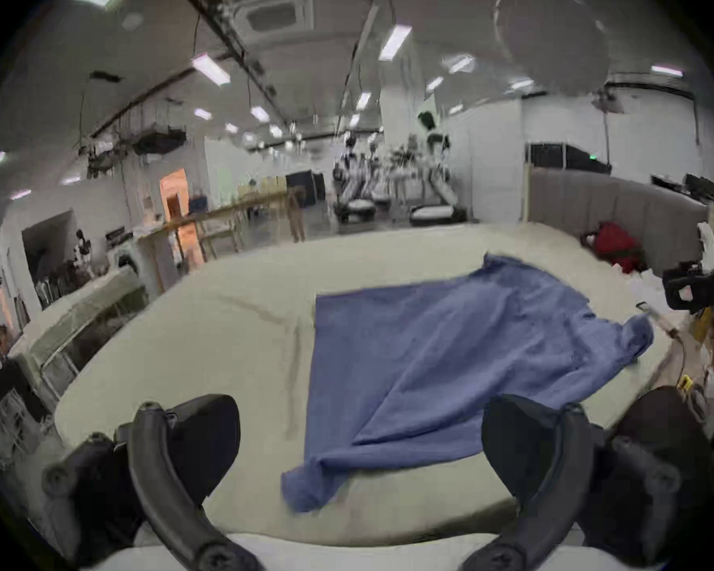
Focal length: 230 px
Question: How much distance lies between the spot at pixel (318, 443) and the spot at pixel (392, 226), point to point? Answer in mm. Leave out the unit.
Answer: 3435

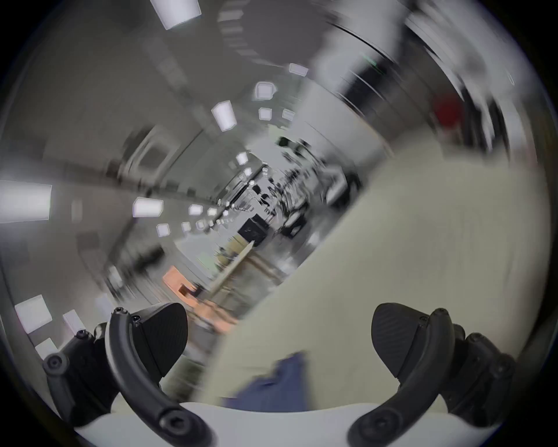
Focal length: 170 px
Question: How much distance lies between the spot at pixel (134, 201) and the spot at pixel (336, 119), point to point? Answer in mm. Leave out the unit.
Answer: 4848

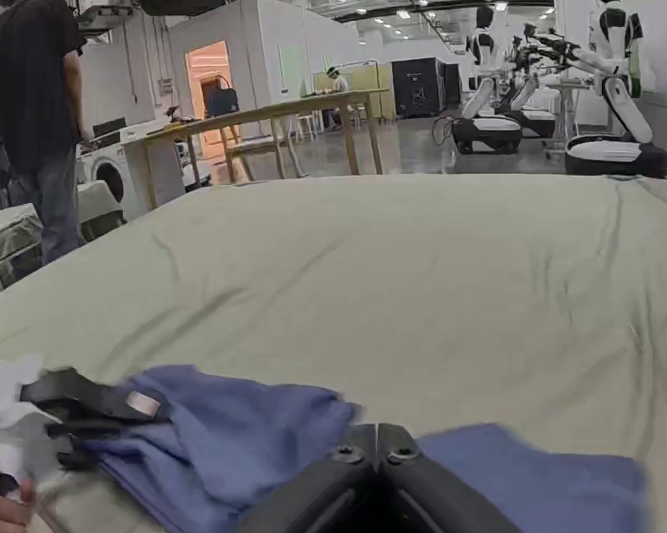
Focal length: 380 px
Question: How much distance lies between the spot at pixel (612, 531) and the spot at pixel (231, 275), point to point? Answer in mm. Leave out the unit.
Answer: 612

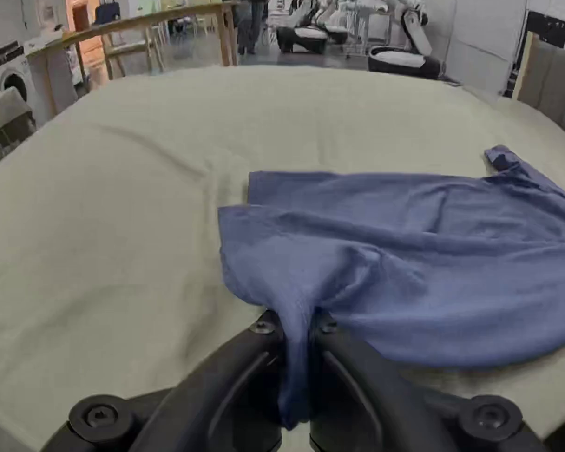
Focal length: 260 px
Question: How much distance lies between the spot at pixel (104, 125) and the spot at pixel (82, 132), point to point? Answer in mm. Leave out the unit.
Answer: 70

